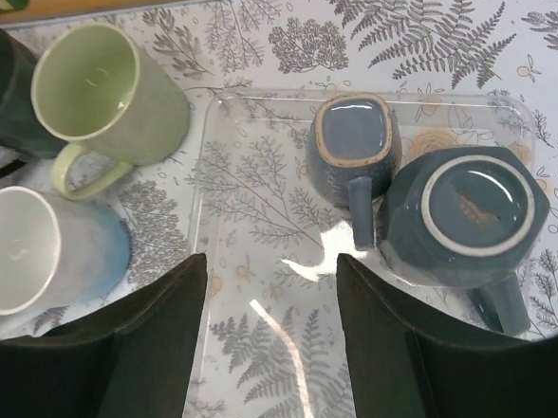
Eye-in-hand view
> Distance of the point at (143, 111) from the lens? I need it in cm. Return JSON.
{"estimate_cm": 26.4}
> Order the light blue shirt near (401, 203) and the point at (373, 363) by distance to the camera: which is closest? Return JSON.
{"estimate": null}
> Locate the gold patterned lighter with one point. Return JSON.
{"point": null}
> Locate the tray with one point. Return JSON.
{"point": [254, 219]}
